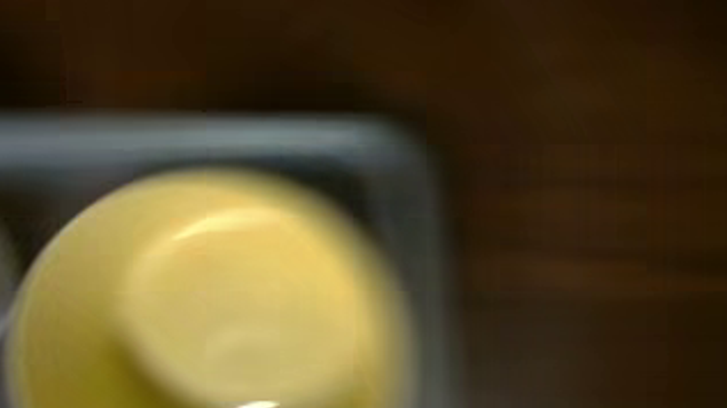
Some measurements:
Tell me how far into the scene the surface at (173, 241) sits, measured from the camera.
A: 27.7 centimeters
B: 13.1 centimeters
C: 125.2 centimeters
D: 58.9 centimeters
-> A
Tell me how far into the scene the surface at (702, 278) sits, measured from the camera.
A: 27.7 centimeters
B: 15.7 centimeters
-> A
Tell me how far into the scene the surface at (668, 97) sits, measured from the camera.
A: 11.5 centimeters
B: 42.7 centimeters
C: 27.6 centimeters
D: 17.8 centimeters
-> C
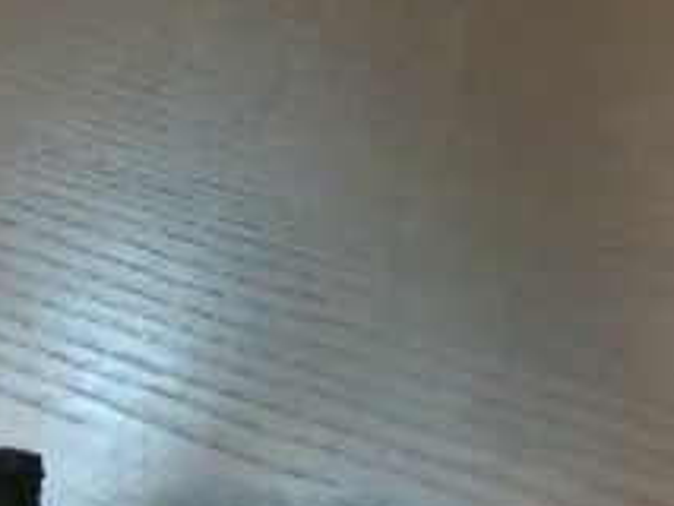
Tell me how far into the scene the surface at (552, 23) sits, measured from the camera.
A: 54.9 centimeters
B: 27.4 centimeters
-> B
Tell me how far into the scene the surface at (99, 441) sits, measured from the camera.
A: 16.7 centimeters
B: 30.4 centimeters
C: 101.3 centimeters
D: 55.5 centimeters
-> B
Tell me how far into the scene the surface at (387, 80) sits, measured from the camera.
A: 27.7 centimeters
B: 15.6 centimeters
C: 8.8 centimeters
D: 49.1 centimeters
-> A
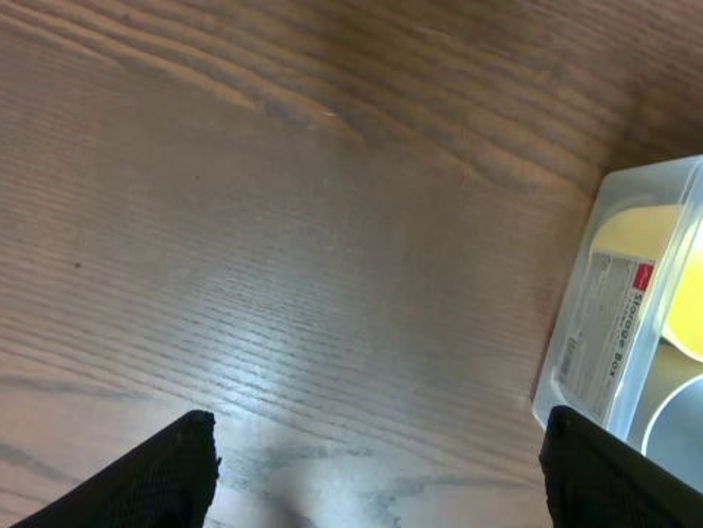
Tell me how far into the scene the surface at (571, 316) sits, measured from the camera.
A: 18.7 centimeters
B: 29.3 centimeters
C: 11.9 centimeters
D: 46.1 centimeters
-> B
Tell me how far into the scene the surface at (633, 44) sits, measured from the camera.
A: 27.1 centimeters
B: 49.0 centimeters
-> A
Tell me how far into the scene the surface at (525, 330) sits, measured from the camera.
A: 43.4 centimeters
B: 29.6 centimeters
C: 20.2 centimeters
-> B
